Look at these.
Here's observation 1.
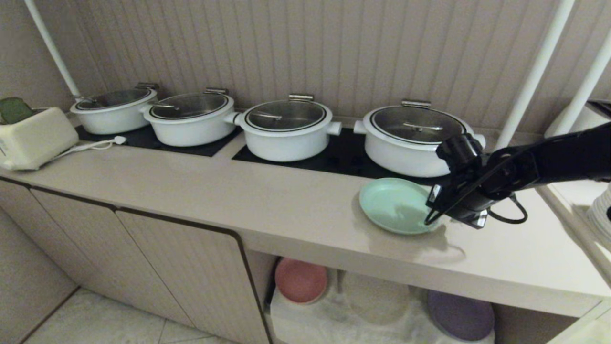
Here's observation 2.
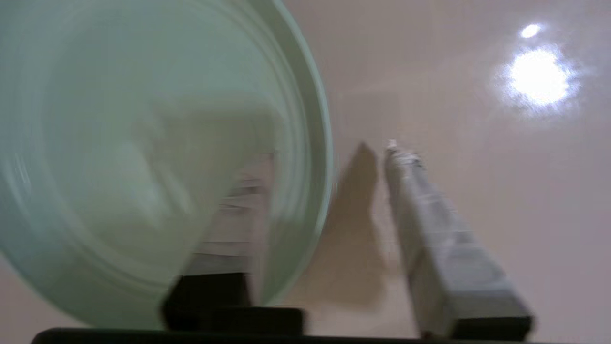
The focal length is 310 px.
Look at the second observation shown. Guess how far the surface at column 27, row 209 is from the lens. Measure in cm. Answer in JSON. {"result_cm": 16.3}
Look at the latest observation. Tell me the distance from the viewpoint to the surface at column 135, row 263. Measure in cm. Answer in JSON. {"result_cm": 17.5}
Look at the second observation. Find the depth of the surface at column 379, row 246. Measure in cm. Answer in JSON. {"result_cm": 15.2}
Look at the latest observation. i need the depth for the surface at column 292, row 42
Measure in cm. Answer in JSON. {"result_cm": 13.6}
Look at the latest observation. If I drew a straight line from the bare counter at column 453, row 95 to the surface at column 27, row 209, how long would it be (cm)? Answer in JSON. {"result_cm": 22.0}
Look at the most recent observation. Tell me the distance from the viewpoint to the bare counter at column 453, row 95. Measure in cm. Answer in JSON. {"result_cm": 13.2}
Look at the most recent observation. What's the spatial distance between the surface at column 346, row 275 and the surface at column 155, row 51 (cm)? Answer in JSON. {"result_cm": 14.6}
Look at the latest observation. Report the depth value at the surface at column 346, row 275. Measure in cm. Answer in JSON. {"result_cm": 15.9}
